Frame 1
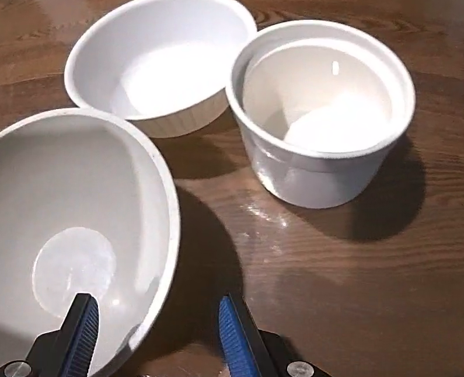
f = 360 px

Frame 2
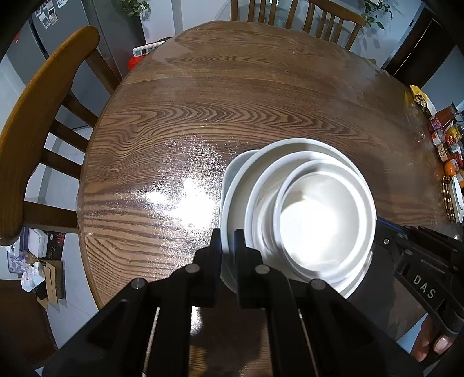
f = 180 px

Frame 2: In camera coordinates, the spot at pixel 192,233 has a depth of 17.7 cm.
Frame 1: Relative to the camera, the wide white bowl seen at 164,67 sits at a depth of 23.6 cm.
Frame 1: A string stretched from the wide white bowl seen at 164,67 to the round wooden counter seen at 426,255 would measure 20.0 cm.
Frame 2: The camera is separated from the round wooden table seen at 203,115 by 22.1 cm.
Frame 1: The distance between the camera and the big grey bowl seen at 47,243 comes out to 18.2 cm.
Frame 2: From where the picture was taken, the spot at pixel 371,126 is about 25.2 cm away.
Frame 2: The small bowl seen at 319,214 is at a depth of 13.8 cm.
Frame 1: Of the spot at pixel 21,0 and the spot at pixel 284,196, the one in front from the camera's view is the spot at pixel 284,196.
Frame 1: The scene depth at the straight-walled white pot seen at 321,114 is 18.5 cm.
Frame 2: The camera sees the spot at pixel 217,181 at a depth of 19.5 cm.
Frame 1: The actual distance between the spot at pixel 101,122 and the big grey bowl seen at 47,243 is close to 8.0 cm.
